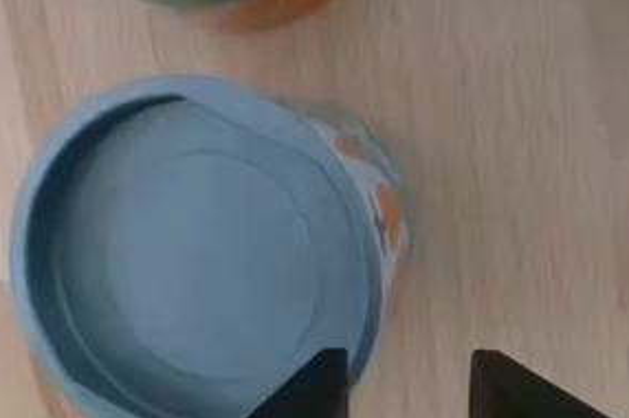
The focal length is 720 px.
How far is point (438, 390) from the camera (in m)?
0.174
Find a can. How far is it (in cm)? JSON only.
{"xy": [210, 223], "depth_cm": 12.4}
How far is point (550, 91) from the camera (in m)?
0.158
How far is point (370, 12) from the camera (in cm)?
16.2
